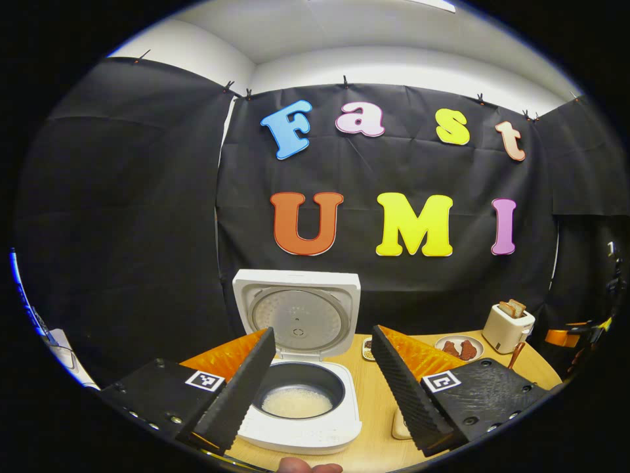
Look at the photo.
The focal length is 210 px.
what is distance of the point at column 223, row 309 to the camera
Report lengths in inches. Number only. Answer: 35.3
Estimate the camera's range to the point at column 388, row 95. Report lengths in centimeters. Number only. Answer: 74.2
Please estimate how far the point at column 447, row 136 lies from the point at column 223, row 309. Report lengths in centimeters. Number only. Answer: 138.7
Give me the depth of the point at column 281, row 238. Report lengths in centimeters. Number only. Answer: 87.1
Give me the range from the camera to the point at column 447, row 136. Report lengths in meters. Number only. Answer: 0.690
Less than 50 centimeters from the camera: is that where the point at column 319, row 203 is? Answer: no
